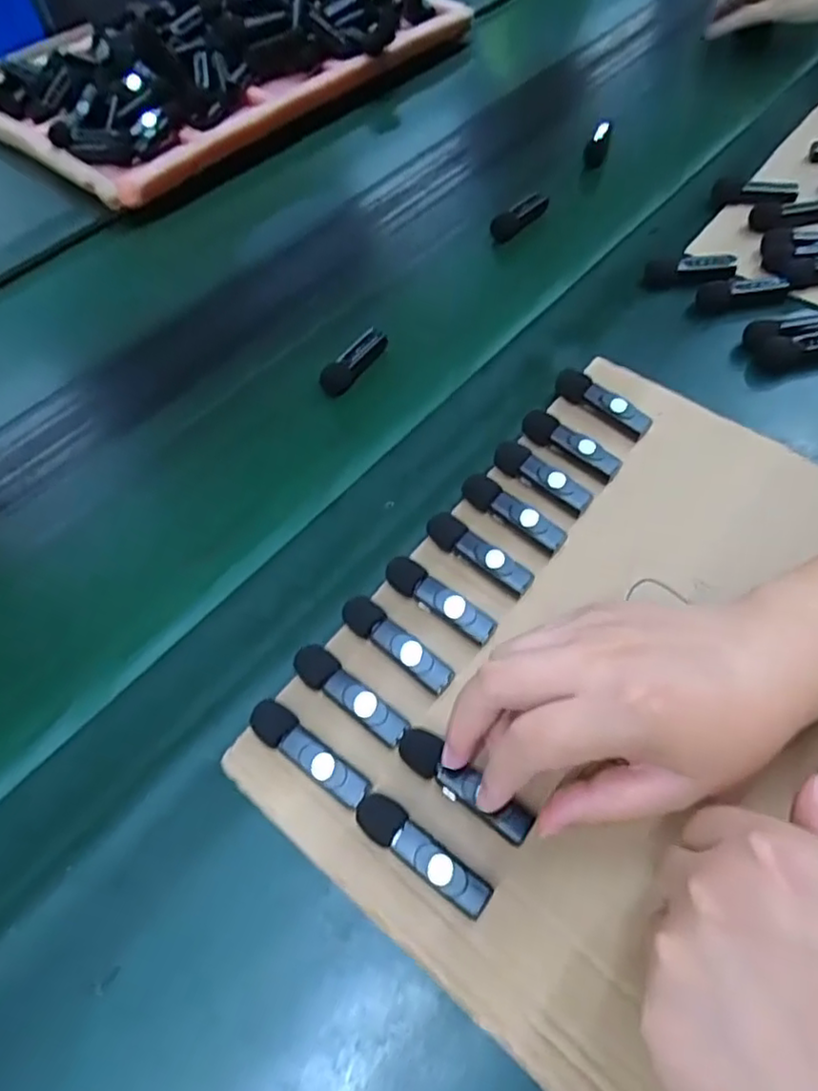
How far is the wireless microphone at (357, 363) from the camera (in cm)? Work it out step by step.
Opposite edges: (322, 390), (386, 335)
True size across the line of sight ≈ 6.1 cm
Size in pixels = √((386 − 322)² + (390 − 335)²) = 84 px
Focal length ≈ 640 px
Depth = focal length × true size / size in pixels = 640 × 6.1 / 84 = 46.5 cm
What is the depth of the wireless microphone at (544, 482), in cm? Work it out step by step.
Opposite edges: (497, 448), (589, 504)
True size across the line of sight ≈ 6.4 cm
Size in pixels = √((589 − 497)² + (504 − 448)²) = 108 px
Depth = focal length × true size / size in pixels = 640 × 6.4 / 108 = 37.9 cm
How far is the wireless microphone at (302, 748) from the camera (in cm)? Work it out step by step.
Opposite edges: (253, 708), (365, 797)
True size across the line of sight ≈ 6.6 cm
Size in pixels = √((365 − 253)² + (797 − 708)²) = 143 px
Depth = focal length × true size / size in pixels = 640 × 6.6 / 143 = 29.5 cm
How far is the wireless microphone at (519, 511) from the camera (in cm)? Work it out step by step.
Opposite edges: (464, 481), (561, 546)
True size across the line of sight ≈ 6.6 cm
Size in pixels = √((561 − 464)² + (546 − 481)²) = 117 px
Depth = focal length × true size / size in pixels = 640 × 6.6 / 117 = 36.1 cm
